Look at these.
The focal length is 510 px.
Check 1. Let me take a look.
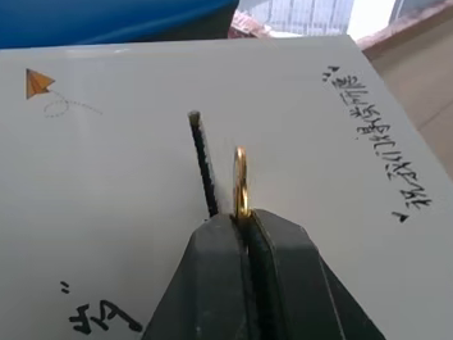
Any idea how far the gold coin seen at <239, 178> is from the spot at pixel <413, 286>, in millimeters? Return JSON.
{"value_mm": 46}

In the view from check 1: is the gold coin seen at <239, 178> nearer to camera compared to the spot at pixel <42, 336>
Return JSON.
{"value": false}

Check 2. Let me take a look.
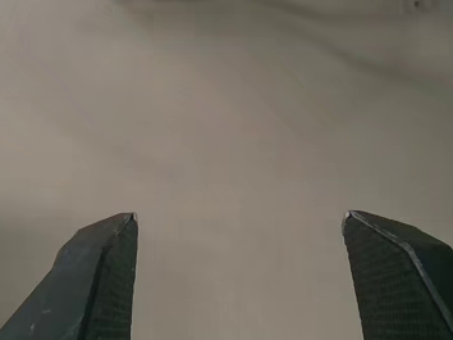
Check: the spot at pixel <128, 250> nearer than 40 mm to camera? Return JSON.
{"value": false}

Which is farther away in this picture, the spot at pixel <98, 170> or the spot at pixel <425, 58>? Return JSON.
{"value": "spot at pixel <425, 58>"}

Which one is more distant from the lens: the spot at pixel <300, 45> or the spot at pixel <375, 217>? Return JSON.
{"value": "spot at pixel <300, 45>"}

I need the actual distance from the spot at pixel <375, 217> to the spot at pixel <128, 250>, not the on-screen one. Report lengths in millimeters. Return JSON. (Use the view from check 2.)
{"value_mm": 48}

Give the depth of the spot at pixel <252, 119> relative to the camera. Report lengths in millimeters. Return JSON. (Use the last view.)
{"value_mm": 214}

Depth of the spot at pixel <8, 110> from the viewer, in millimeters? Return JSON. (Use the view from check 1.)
{"value_mm": 137}

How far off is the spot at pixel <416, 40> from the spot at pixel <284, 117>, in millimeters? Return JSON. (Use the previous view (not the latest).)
{"value_mm": 350}

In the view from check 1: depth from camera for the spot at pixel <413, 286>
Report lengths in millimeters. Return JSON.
{"value_mm": 111}

